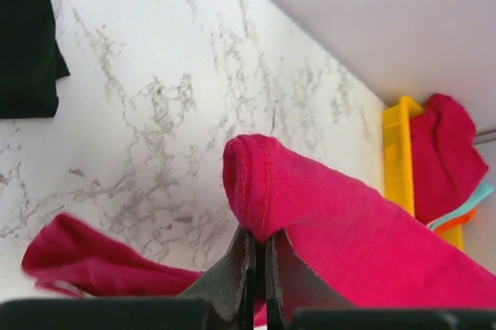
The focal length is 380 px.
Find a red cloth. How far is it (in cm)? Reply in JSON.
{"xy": [449, 169], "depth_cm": 79.7}
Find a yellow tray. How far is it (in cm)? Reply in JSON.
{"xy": [396, 117], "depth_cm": 78.7}
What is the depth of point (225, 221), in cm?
48.1
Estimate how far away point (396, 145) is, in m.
0.770
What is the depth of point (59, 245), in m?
0.332
